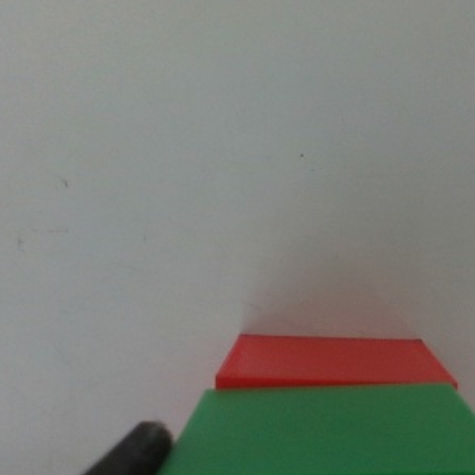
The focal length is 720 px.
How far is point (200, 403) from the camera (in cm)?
15.1
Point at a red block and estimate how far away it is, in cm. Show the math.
Pixel: (271, 362)
Edges: (224, 361), (439, 361)
Apparent size = 439 - 224 = 215 px
True size ≈ 5.4 cm
Distance from the camera = focal length * true size / apparent size = 720 * 5.4 / 215 = 18.1 cm
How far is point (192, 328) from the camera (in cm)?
19.6
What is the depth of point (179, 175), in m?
0.192
